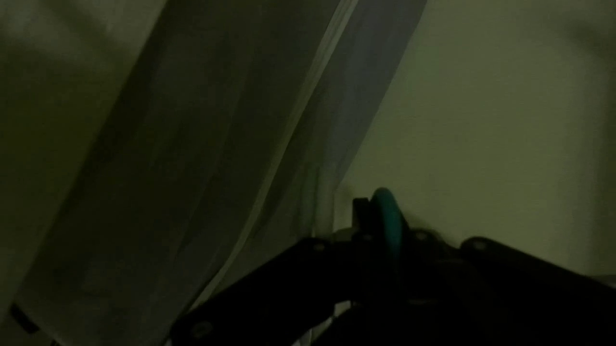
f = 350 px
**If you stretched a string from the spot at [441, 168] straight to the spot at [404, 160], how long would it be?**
~5.8 cm

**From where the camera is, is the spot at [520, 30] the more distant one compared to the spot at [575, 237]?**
Yes

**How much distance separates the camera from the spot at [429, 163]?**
~55.7 cm

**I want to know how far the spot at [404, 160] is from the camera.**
~56.1 cm

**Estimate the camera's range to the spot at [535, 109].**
~57.6 cm

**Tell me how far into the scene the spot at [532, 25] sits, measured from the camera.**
~62.3 cm

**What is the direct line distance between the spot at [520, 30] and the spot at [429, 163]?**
~30.4 cm

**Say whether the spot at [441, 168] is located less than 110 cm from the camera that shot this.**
Yes

